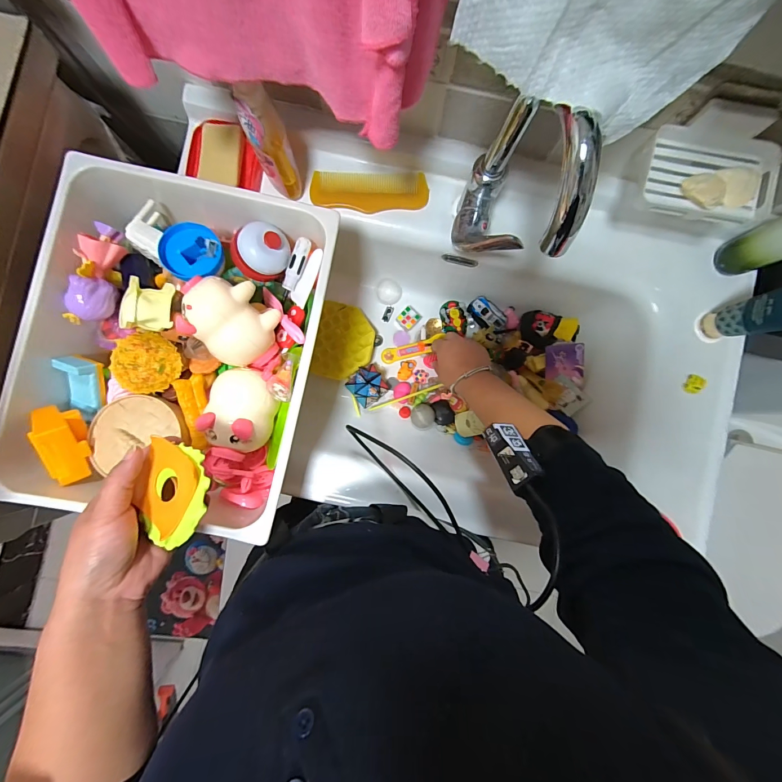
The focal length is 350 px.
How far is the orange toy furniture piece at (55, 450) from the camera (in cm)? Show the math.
Opposite edges: (58, 408), (58, 484)
Real size ≈ 7.9 cm
Size in the image = 484 - 408 = 76 px
Depth = focal length × real size / size in the image = 350 × 7.9 / 76 = 36.4 cm
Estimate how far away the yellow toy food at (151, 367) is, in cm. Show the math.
Opposite edges: (109, 363), (183, 363)
Real size ≈ 8.4 cm
Size in the image = 183 - 109 = 74 px
Depth = focal length × real size / size in the image = 350 × 8.4 / 74 = 39.7 cm
